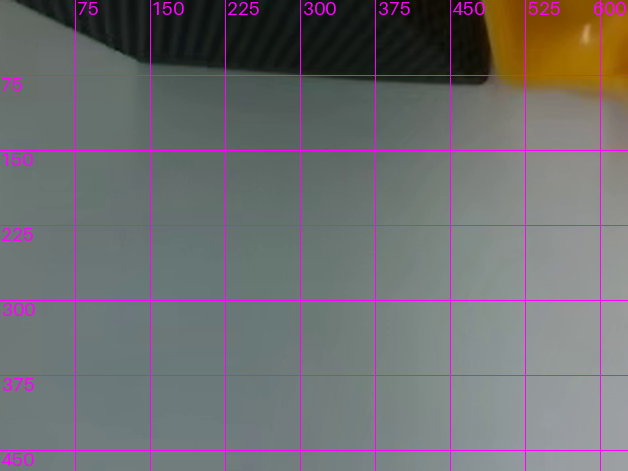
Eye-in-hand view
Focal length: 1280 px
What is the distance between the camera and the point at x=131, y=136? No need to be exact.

247 mm

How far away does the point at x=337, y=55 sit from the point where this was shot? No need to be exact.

211 mm

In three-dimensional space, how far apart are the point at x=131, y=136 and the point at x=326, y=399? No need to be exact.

65 mm

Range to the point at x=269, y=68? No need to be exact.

231 mm

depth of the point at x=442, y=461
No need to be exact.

216 mm

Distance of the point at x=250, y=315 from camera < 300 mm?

yep

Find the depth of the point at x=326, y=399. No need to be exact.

225 mm

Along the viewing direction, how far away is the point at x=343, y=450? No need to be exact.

223 mm

